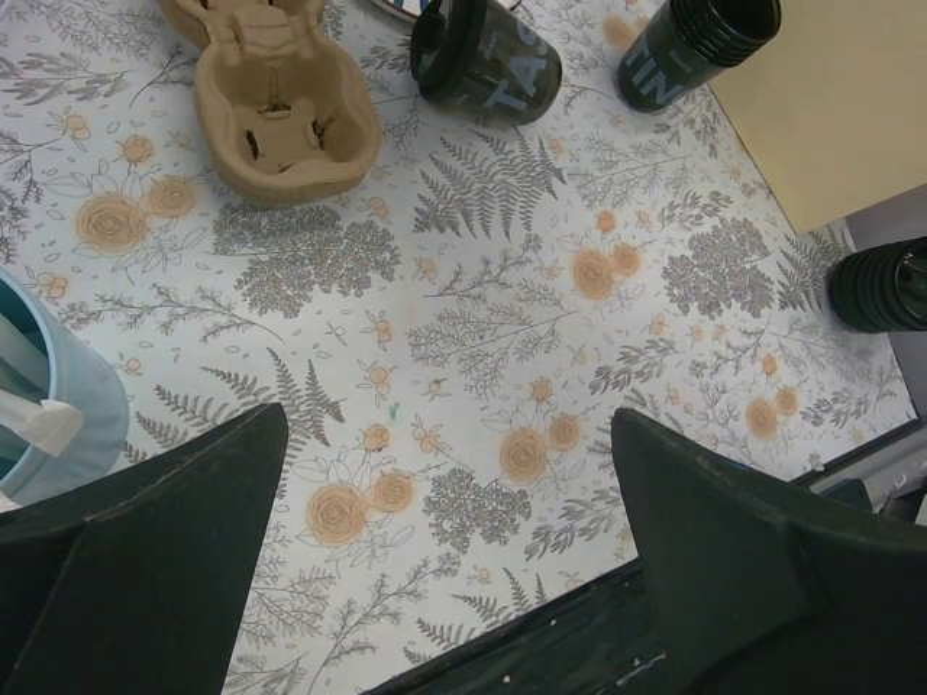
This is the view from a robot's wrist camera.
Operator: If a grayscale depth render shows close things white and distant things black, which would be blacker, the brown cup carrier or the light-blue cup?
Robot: The brown cup carrier
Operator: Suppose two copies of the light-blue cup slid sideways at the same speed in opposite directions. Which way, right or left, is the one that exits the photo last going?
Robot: Right
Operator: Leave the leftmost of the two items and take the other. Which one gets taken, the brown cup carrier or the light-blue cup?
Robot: The brown cup carrier
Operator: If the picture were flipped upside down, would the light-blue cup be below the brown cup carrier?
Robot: No
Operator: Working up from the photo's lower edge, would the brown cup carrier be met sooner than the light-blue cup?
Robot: No
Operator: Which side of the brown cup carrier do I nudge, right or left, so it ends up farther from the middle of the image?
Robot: Right
